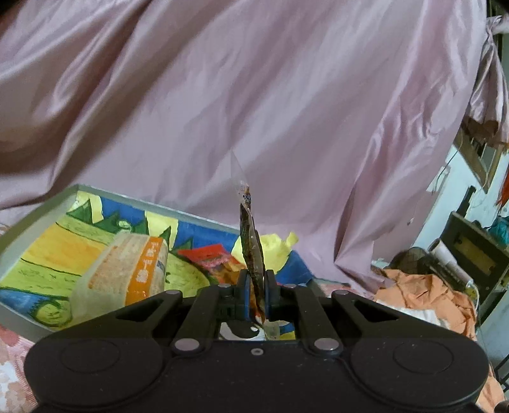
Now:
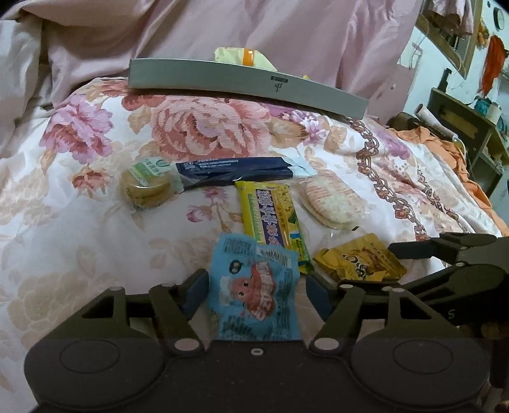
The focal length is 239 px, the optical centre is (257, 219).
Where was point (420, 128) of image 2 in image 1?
[432, 277]
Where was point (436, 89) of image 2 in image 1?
[455, 213]
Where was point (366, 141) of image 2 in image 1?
hidden
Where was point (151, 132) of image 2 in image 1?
[15, 375]
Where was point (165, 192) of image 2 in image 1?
out of view
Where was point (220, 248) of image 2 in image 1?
out of view
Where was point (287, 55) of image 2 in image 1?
[275, 190]
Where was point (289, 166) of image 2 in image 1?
out of view
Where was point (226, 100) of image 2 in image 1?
hidden
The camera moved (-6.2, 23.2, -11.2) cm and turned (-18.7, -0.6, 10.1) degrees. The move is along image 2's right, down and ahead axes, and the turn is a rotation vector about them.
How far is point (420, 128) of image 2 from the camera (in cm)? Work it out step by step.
Match in image 1: (432, 277)
Lens distortion: too large to triangulate
Depth by eye ~ 66.8 cm
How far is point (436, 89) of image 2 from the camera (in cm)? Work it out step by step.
Match in image 1: (455, 213)
Lens distortion: too large to triangulate
Depth by eye ~ 79.9 cm
